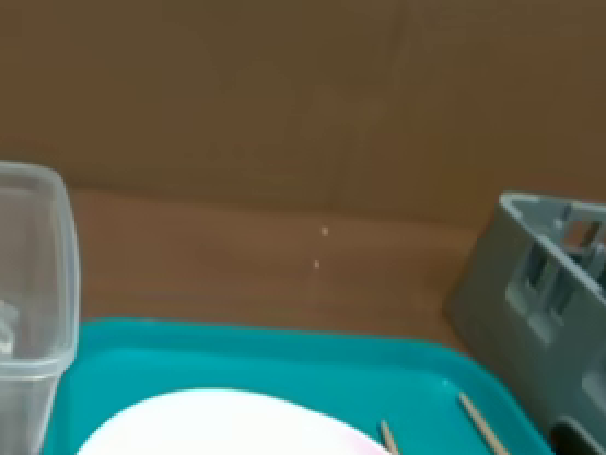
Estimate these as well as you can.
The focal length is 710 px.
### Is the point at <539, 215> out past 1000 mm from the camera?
nope

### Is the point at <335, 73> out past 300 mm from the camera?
yep

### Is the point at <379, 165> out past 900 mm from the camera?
nope

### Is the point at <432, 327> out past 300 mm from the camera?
yep

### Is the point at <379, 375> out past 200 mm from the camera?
yep

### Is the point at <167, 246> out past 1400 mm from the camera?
nope

